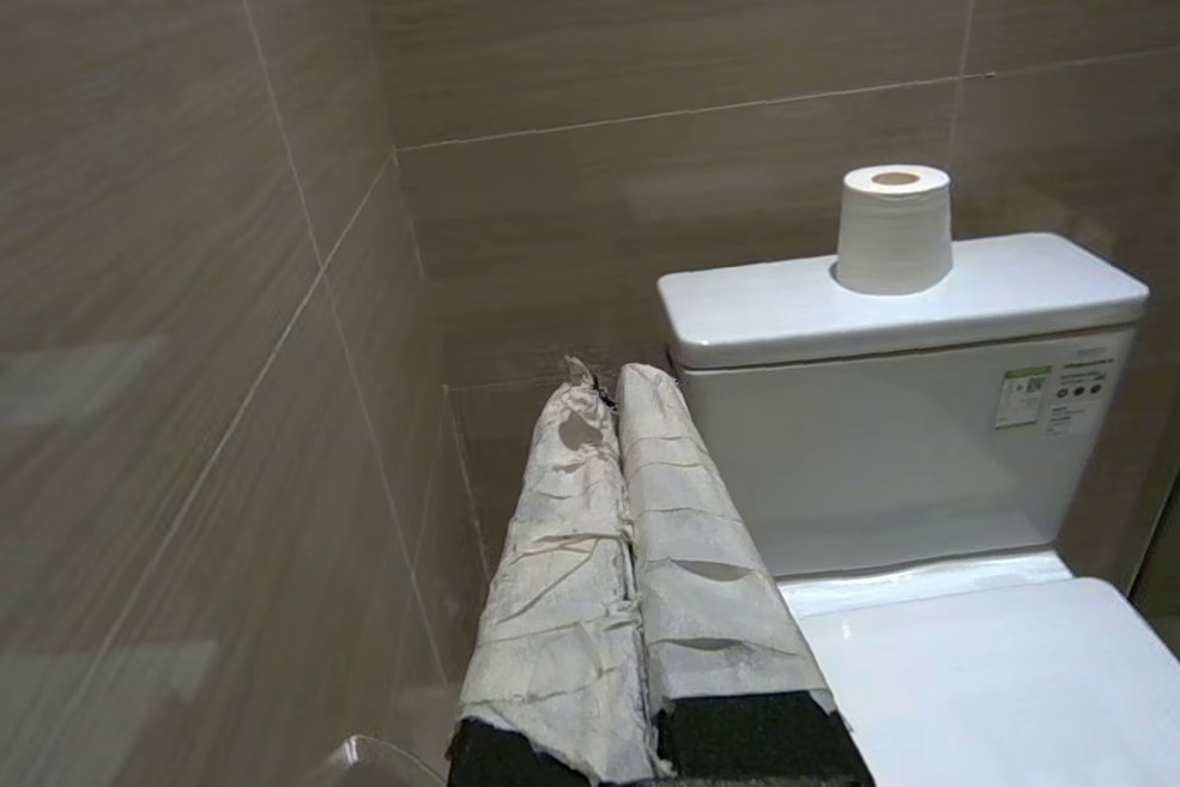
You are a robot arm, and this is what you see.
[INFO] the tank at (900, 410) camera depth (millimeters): 732
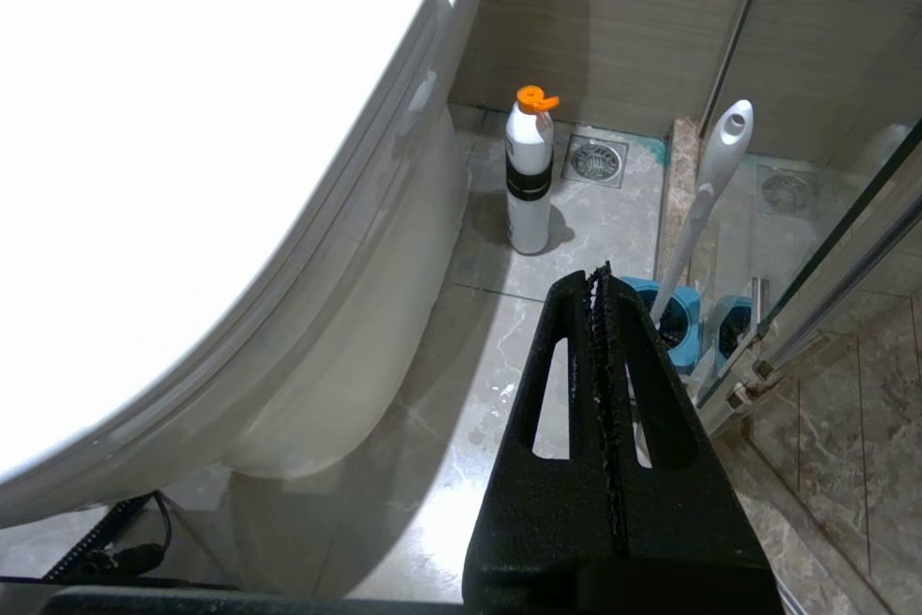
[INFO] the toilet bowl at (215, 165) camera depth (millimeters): 350
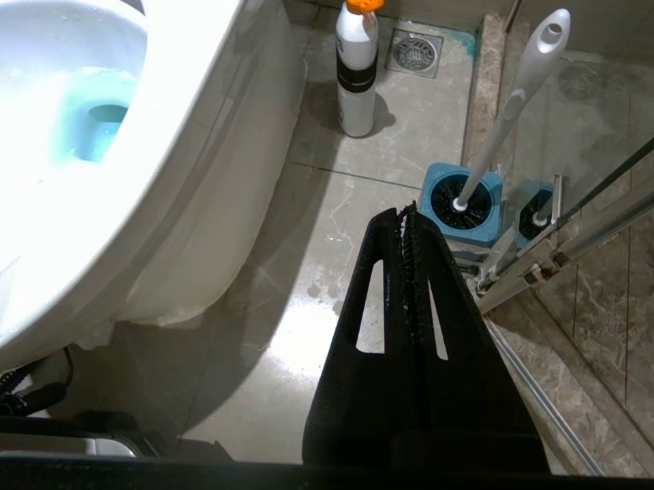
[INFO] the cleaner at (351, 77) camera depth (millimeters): 626
